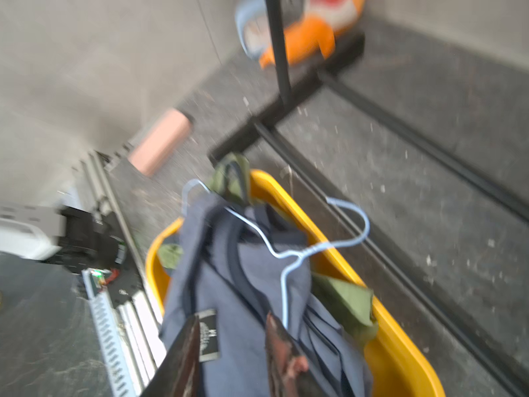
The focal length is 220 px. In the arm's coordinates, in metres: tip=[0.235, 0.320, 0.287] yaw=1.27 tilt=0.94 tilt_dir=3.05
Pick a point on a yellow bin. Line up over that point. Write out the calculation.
Yellow bin: at (389, 344)
Where the gripper would land: (287, 316)
Offset right in the picture: about 0.119 m
Offset up in the picture: about -0.026 m
Picture right, in the arm's axes = (cos(yaw), sin(yaw)) = (cos(1.27), sin(1.27)) = (0.296, 0.955)
Picture up, in the arm's axes = (-sin(yaw), cos(yaw)) = (-0.955, 0.296)
Move = offset right * picture right + offset up * picture up = 0.119 * (0.296, 0.955) + (-0.026) * (-0.955, 0.296) = (0.060, 0.106) m
New position = tip + move = (0.235, 0.320) + (0.060, 0.106) = (0.295, 0.426) m
Distance to move = sqrt(0.060^2 + 0.106^2) = 0.122 m
Lined up to begin with (within 0.02 m)? 0.122 >= 0.02, so no
